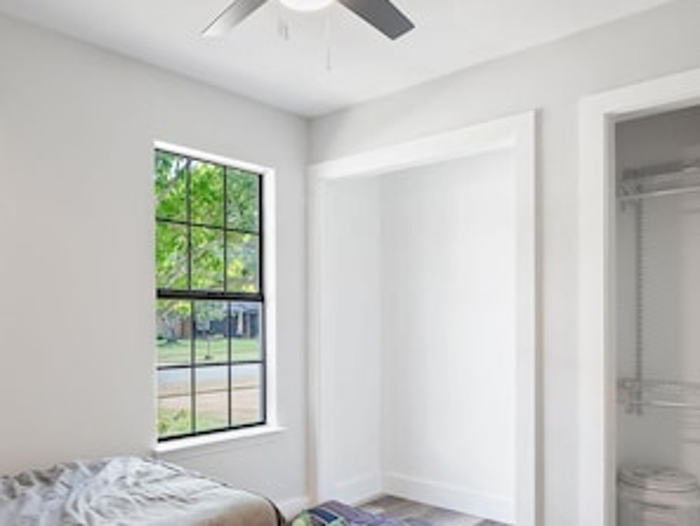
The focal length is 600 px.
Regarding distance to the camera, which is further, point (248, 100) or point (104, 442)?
point (248, 100)

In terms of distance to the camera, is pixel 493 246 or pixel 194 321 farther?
pixel 493 246

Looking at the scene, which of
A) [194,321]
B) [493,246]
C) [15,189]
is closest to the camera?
[15,189]

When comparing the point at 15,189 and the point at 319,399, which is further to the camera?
the point at 319,399

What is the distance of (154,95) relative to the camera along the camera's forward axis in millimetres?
3156

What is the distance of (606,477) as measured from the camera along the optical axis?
271cm

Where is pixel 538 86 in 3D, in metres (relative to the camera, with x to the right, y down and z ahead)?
(0.88, -0.82, 3.07)

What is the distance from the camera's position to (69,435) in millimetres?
2625

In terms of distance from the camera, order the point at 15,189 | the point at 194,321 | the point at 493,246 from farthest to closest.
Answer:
the point at 493,246 > the point at 194,321 > the point at 15,189

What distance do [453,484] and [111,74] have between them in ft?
10.9

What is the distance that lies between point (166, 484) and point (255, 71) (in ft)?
7.13

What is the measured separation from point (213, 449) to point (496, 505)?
1.92 meters

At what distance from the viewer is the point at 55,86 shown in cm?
275

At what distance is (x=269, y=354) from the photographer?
3704 mm

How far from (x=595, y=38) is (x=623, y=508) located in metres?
2.21

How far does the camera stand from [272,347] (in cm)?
370

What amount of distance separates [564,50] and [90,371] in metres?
2.70

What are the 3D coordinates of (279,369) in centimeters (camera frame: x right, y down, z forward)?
(-46, 68, 370)

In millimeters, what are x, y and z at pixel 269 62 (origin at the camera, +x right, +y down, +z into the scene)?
(-432, -1010, 3178)

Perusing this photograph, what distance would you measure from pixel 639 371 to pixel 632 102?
1.44m

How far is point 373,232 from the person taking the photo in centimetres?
457

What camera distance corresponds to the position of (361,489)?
4216 millimetres

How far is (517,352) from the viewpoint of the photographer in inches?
118
